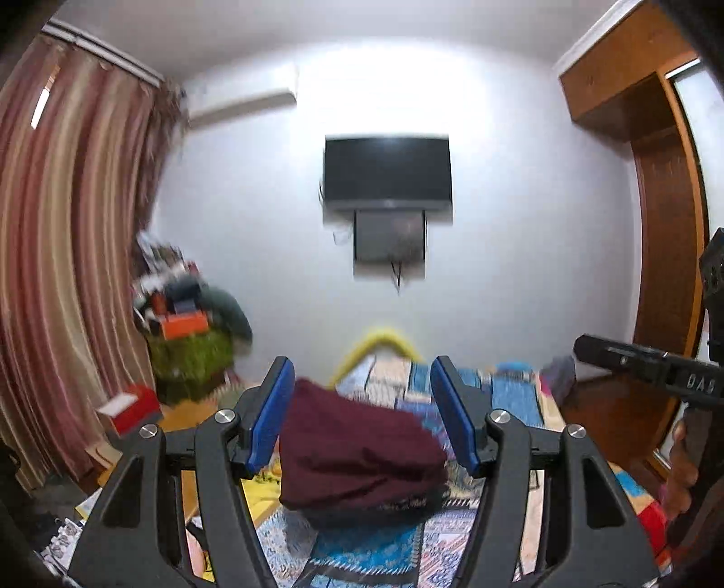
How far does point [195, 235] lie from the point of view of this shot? 1.665 metres
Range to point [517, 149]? 1.441 metres
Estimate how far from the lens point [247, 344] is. 1.748 metres
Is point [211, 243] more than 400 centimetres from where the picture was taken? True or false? false
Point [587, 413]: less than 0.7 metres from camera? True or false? false
